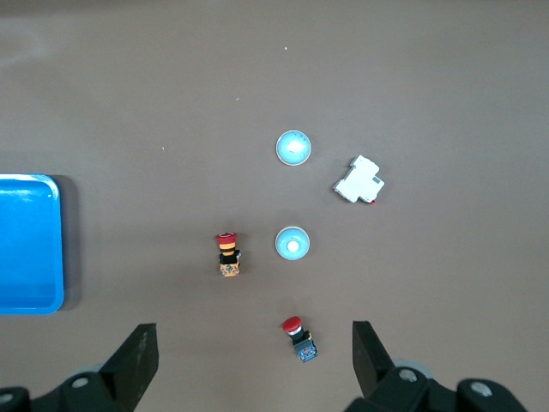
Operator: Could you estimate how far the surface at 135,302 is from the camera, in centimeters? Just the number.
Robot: 64.7
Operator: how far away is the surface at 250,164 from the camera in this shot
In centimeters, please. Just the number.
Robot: 62.4
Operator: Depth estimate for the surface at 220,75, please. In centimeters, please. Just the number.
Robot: 61.3
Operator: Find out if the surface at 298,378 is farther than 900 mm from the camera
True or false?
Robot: false
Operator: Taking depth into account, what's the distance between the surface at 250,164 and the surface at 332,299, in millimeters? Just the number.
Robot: 303
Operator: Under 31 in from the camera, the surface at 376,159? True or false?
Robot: true
